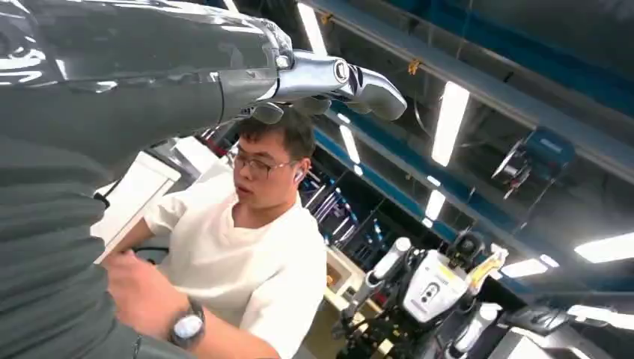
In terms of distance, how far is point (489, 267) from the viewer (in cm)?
178.7

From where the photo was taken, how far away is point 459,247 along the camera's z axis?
1.924 meters

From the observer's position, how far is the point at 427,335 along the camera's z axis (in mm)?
1801

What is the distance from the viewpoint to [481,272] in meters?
1.781

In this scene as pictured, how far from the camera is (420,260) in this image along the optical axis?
189.8 cm
